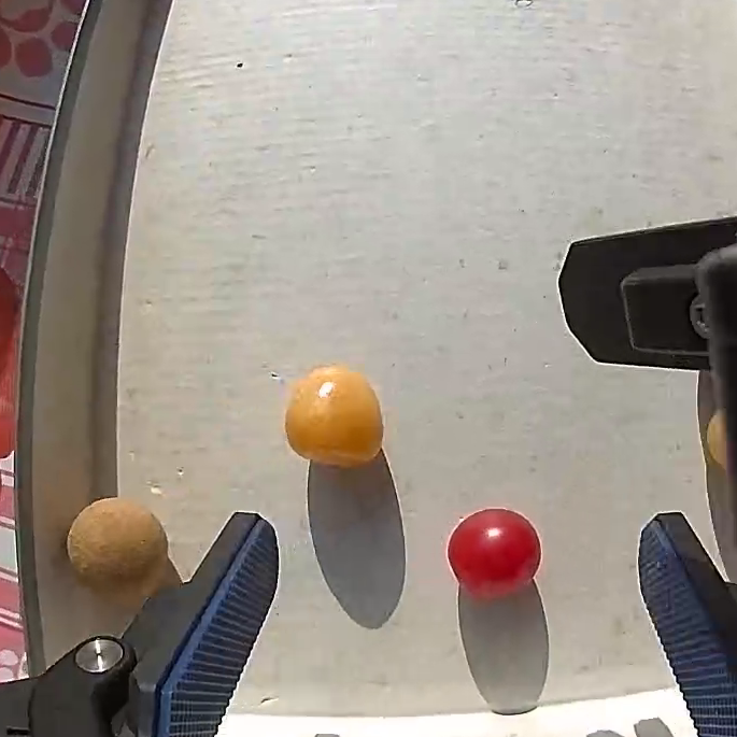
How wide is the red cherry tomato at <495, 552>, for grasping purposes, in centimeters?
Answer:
~2.0 cm
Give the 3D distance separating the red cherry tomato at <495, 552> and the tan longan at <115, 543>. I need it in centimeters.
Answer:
~8.5 cm
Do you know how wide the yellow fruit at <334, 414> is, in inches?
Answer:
~0.8 in
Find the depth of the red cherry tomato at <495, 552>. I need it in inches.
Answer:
~5.4 in
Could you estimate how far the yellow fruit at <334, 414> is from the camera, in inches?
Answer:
~5.4 in
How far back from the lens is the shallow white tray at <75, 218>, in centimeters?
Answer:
~14.6 cm
